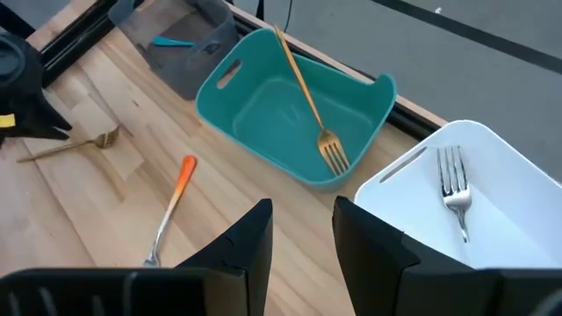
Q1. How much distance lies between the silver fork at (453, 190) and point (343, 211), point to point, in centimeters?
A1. 25.0 centimeters.

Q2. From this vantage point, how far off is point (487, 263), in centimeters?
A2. 26.6 centimeters.

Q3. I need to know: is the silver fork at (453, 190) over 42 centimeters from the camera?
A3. Nope.

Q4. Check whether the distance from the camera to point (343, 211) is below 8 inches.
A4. Yep.

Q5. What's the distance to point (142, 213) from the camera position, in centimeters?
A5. 38.4 centimeters.

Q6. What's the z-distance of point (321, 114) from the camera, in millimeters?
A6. 376 millimeters.

